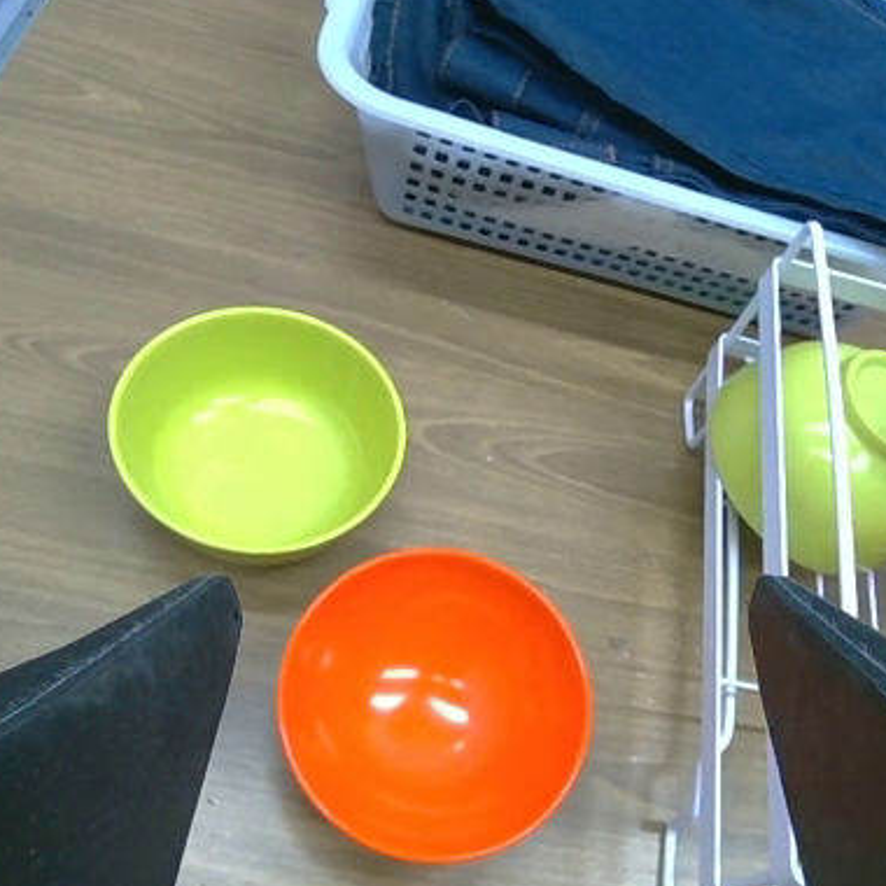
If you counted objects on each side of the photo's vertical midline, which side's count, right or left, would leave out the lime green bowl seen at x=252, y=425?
Right.
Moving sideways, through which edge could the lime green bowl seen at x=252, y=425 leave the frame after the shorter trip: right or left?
Left.
